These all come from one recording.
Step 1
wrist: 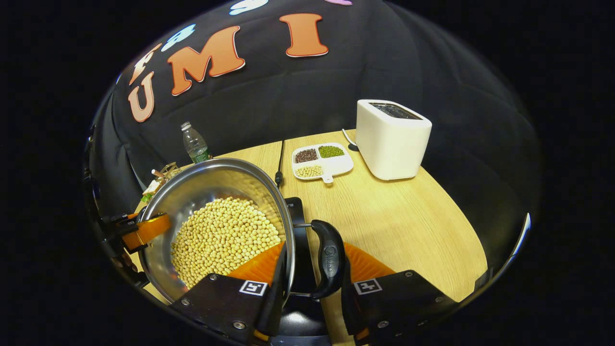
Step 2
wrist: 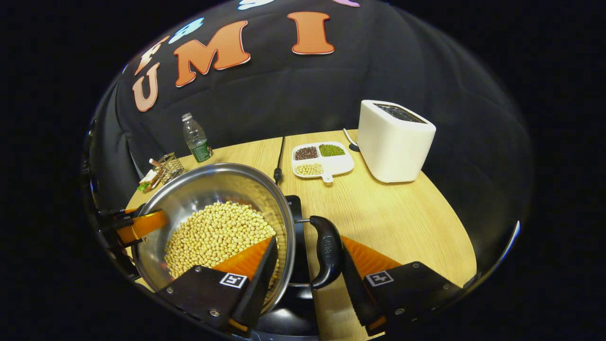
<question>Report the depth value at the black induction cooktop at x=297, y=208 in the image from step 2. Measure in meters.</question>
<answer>About 0.220 meters.</answer>
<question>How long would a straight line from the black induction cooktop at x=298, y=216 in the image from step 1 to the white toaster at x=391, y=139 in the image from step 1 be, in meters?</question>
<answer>I get 0.212 meters.</answer>
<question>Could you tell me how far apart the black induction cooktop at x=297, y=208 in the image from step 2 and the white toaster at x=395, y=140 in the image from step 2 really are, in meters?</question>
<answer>It comes to 0.205 meters.</answer>
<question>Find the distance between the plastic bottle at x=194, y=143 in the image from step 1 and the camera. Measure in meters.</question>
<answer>Approximately 0.333 meters.</answer>
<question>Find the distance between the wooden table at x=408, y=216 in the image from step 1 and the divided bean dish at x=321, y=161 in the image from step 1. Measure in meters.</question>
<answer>About 0.250 meters, straight-line.</answer>
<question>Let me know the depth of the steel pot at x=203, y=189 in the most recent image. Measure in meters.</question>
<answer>0.225 meters.</answer>
